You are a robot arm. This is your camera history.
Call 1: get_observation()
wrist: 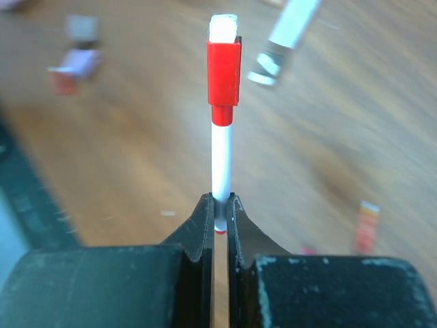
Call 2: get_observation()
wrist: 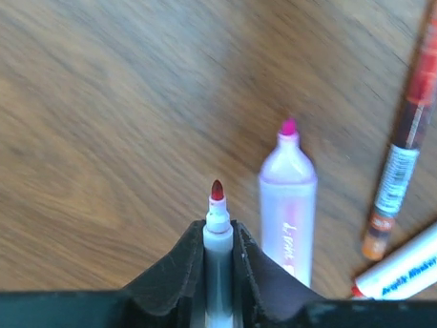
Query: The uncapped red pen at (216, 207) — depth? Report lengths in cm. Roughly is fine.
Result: Depth: 12 centimetres.
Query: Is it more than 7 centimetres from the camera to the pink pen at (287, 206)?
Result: Yes
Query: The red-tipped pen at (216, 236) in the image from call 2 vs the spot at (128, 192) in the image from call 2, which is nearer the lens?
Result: The red-tipped pen at (216, 236) in the image from call 2, by the look of it.
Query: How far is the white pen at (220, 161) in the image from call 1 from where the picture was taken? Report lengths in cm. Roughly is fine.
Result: About 12 centimetres from the camera.
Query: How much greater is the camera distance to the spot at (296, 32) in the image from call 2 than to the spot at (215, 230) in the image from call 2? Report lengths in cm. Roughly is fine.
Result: Estimated 2 centimetres.
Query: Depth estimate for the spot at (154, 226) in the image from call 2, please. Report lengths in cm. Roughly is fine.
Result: About 19 centimetres.
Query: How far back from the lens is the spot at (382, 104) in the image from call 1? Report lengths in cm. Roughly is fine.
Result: I'd say 24 centimetres.
